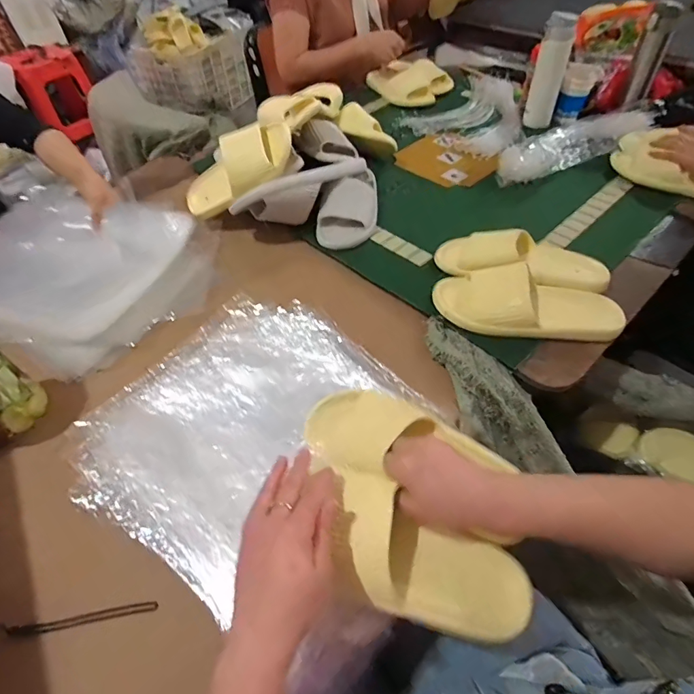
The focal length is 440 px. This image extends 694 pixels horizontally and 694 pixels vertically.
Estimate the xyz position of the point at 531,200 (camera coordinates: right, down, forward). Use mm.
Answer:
(386, -307, 919)

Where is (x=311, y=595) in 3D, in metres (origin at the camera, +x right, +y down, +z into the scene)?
(-0.026, 0.181, 0.327)

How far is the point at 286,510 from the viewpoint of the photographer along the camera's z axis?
0.37 meters

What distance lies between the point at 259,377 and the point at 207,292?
195mm

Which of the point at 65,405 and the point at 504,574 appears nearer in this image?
the point at 504,574

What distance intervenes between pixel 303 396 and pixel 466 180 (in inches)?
25.10

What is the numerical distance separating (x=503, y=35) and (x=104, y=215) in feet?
4.01

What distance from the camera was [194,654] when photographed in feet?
1.73

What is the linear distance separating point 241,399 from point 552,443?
1.400 feet

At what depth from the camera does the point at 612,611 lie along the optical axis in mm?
590

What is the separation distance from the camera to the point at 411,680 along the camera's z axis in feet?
1.61

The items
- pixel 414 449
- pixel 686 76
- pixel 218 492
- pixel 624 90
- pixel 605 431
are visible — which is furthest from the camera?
pixel 624 90

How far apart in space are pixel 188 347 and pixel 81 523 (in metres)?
0.26

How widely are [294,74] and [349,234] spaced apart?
0.81m

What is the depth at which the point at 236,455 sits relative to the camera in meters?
0.54

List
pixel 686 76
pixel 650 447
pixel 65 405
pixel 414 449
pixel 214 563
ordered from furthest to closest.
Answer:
pixel 686 76, pixel 650 447, pixel 65 405, pixel 214 563, pixel 414 449

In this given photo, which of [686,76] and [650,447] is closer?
[650,447]

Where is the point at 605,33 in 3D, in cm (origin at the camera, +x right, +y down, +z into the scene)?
(64.8, -78.7, 109.6)

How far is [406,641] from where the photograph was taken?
0.49 meters

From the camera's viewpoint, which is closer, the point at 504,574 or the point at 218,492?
the point at 504,574

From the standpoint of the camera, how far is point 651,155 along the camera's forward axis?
869mm

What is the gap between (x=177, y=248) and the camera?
28.11 inches

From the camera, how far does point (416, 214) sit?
89.5 centimetres
